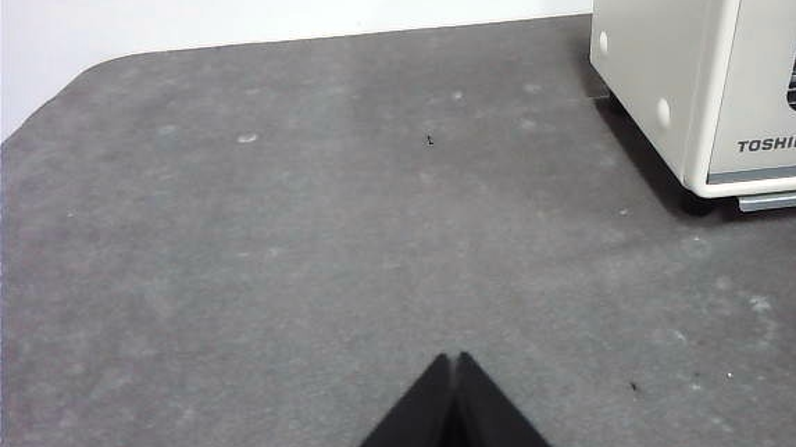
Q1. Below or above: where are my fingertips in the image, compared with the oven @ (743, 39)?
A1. Below

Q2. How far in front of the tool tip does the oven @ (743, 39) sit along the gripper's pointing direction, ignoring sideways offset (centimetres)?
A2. 19.5

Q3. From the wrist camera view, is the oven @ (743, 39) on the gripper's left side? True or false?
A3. False

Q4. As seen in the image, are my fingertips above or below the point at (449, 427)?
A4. Above

